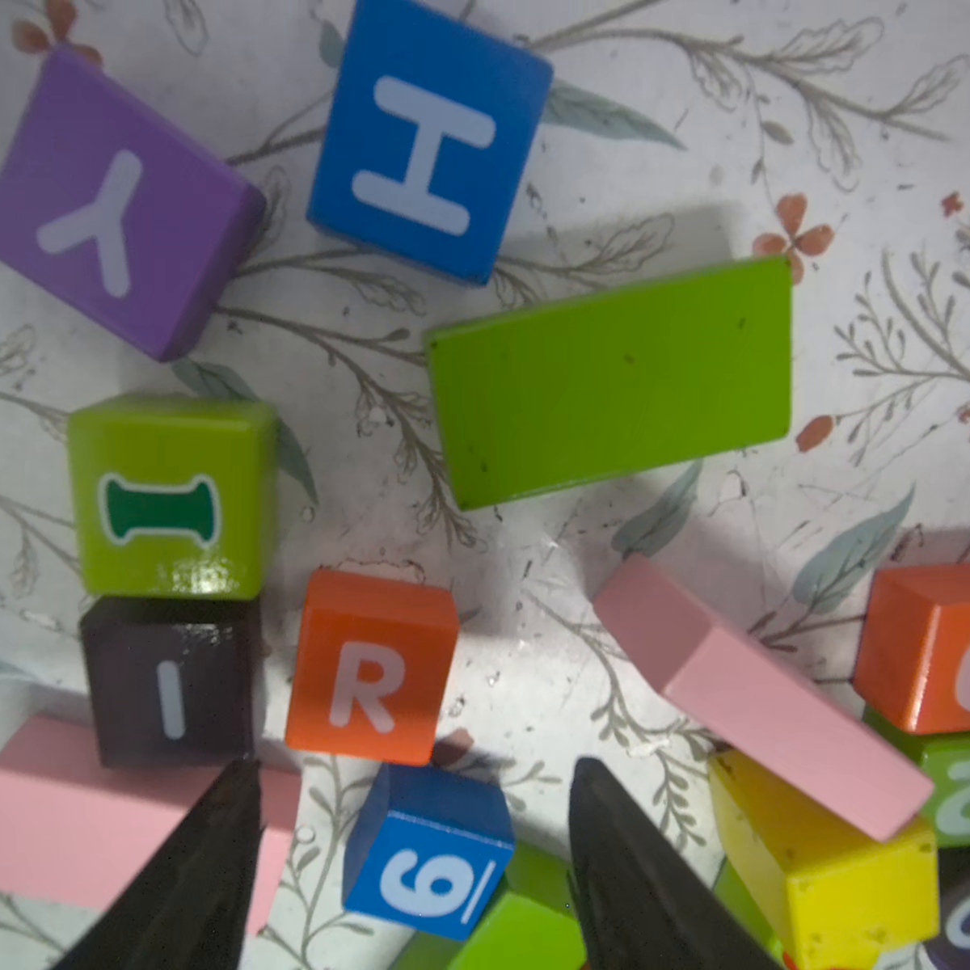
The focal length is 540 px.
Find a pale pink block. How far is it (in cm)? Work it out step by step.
Pixel: (699, 658)
Opposite edges: (728, 742), (786, 665)
Size in pixels = √((786 − 728)² + (742 − 665)²) = 96 px
Actual size ≈ 1.7 cm
Distance from the camera = focal length × actual size / size in pixels = 540 × 1.7 / 96 = 9.6 cm
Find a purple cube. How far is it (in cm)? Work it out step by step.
Pixel: (122, 217)
Opposite edges: (59, 297), (170, 124)
Size in pixels = √((170 − 59)² + (297 − 124)²) = 206 px
Actual size ≈ 3.0 cm
Distance from the camera = focal length × actual size / size in pixels = 540 × 3.0 / 206 = 7.9 cm
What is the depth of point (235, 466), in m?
0.088
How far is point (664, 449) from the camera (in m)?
0.097
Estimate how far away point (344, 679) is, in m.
0.104
